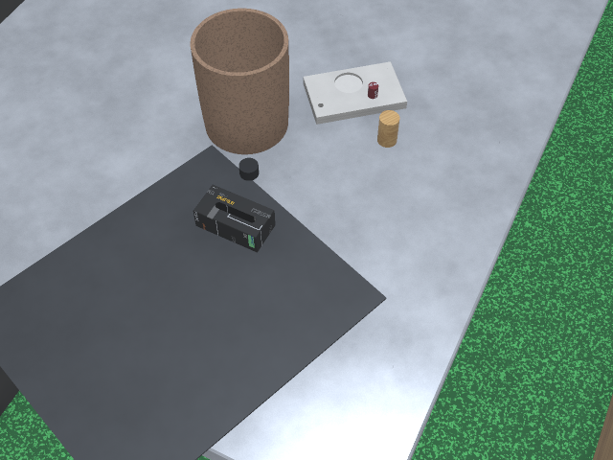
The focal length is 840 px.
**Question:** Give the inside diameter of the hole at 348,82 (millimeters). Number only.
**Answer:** 33

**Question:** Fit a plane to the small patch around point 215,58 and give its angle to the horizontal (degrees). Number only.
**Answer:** 89

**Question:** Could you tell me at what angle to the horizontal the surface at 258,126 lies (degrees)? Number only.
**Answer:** 88

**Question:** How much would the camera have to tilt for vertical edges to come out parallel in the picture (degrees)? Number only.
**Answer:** 55

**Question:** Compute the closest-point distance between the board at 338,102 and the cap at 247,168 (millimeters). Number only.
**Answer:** 92

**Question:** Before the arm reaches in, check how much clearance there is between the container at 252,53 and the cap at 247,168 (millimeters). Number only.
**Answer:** 17

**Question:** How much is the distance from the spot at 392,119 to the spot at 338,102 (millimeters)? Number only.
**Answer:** 78

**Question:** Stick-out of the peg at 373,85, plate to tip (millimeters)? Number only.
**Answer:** 15

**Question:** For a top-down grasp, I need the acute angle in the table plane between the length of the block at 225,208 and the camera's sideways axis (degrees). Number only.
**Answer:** 27

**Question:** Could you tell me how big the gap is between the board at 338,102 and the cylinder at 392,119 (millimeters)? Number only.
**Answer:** 30

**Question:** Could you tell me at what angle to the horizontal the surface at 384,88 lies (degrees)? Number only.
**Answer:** 0

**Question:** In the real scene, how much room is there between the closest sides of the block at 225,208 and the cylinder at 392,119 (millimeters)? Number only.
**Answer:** 157

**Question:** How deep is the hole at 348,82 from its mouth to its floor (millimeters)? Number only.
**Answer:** 4

